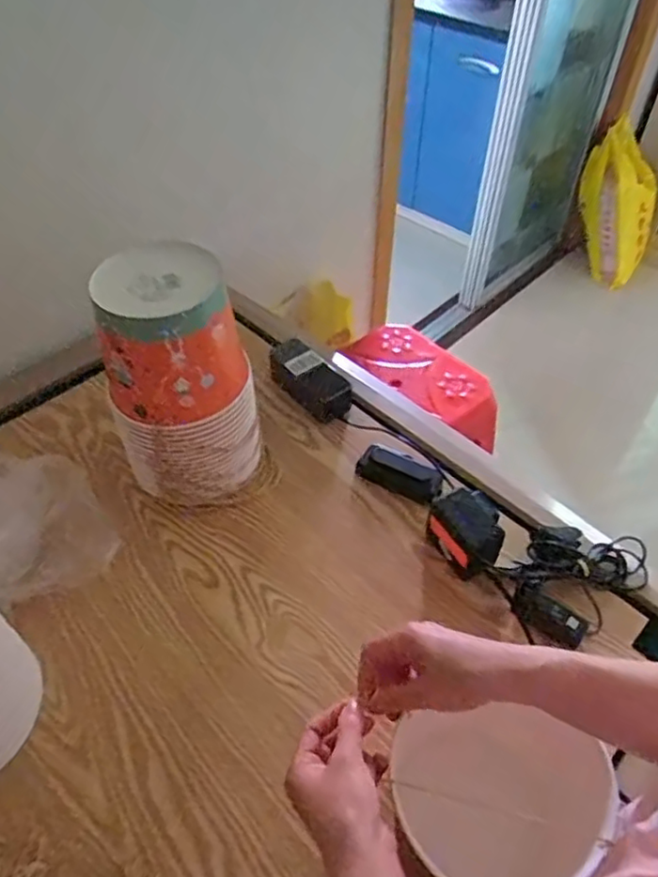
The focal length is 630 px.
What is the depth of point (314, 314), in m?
1.261
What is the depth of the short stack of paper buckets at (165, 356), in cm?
71.2
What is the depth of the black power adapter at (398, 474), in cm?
78.9
